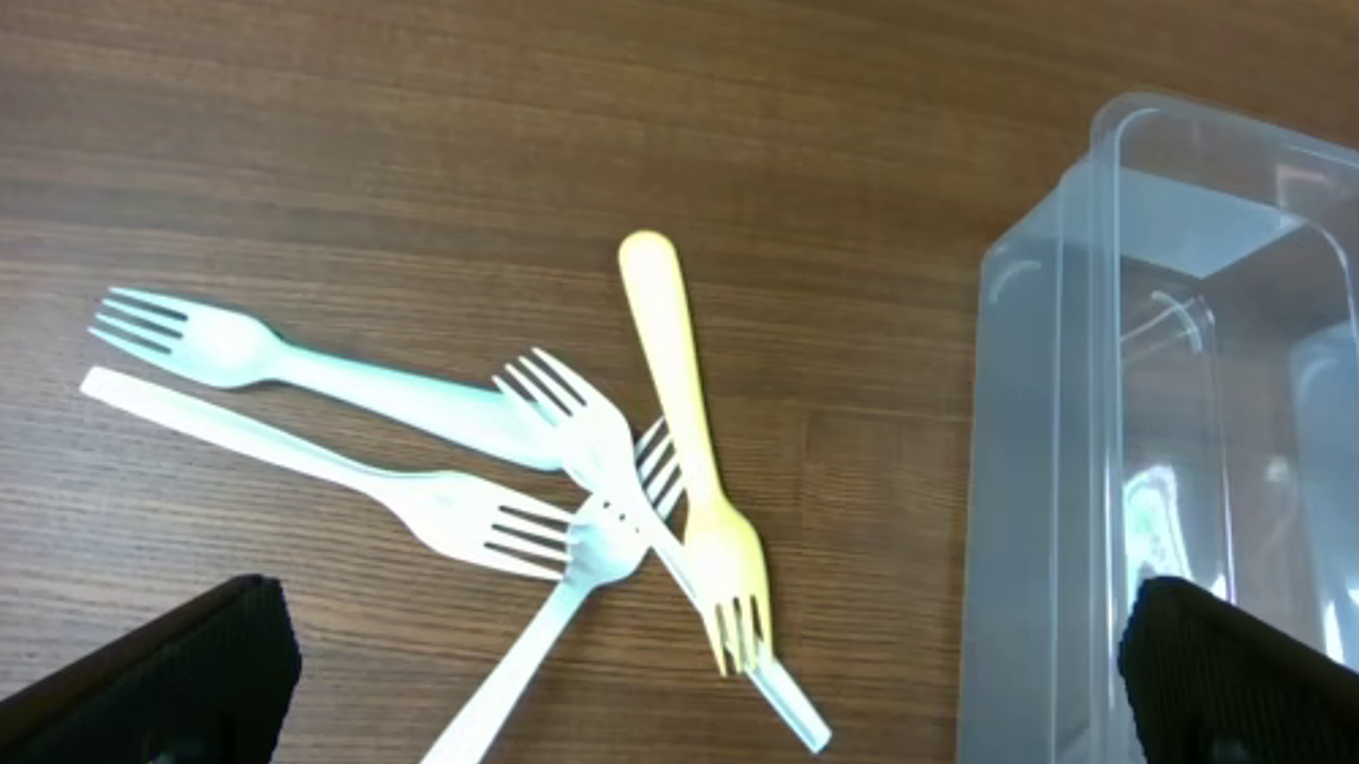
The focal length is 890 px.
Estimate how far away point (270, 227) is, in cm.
31.3
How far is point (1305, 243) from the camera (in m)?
0.331
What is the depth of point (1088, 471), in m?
0.255
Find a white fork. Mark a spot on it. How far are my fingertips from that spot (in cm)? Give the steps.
Where the fingertips would meet: at (706, 619), depth ≈ 9.5 cm
White fork: at (477, 520), depth ≈ 29.2 cm
Ahead = object depth - fingertip depth = 29.2 - 9.5 = 19.7 cm
Right of the fingertips ≈ -7.8 cm
Down from the fingertips ≈ 3.7 cm
Distance = sqrt(ahead^2 + right^2 + down^2) = sqrt(19.7^2 + (-7.8)^2 + 3.7^2) = 21.5 cm
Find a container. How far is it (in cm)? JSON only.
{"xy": [1238, 439], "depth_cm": 36.9}
